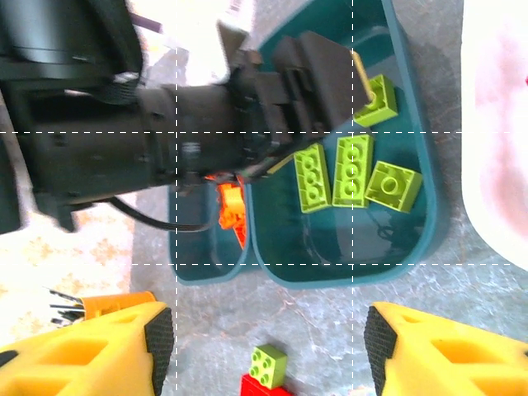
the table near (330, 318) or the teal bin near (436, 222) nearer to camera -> The teal bin sits closer.
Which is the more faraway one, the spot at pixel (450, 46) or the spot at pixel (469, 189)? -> It's the spot at pixel (450, 46).
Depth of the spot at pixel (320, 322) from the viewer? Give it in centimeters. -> Approximately 31.2 centimeters.
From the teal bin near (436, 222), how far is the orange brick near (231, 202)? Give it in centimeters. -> It comes to 24.8 centimeters.
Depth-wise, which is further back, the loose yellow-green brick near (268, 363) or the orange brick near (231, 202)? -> Farther: the orange brick
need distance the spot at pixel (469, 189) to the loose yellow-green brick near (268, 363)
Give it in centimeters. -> ~25.4 centimeters
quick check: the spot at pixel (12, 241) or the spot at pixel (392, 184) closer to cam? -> Pretty sure it's the spot at pixel (392, 184).
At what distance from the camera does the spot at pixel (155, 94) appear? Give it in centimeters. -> Roughly 16.6 centimeters.
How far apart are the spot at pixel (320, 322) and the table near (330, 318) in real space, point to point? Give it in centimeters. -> Best guess: 1.4 centimeters.
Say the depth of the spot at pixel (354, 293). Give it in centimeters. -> It's about 28.8 centimeters away.
